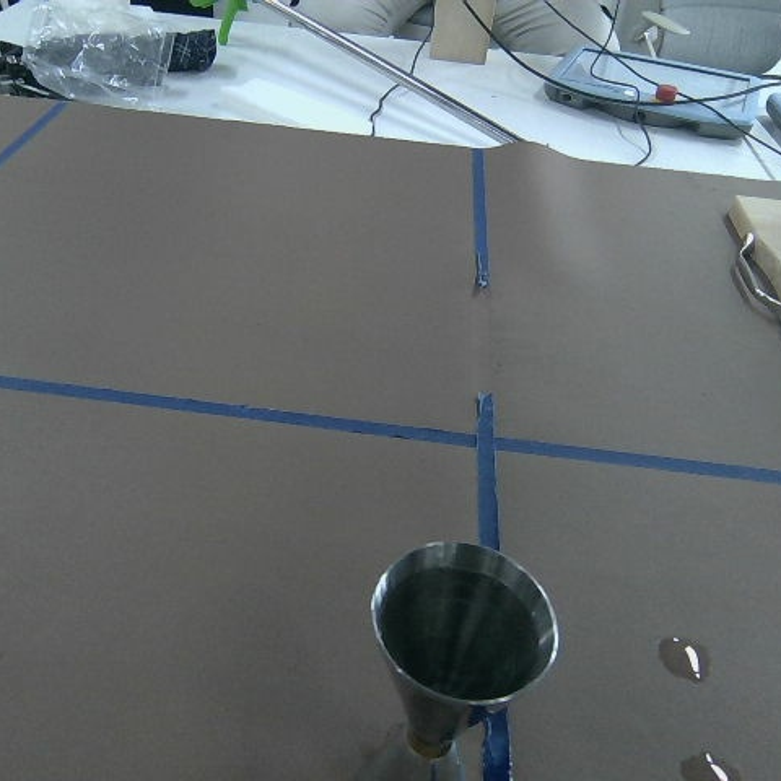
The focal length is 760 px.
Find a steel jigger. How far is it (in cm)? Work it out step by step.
Pixel: (464, 622)
Edges: (386, 659), (543, 672)
Span in the image = √((543 − 386)² + (672 − 659)²) = 158 px
Physical span ≈ 4.3 cm
Depth = focal length × physical span / span in the image = 760 × 4.3 / 158 = 20.7 cm
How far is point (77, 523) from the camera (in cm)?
35.4
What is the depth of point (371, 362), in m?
0.461
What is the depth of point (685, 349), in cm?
49.3
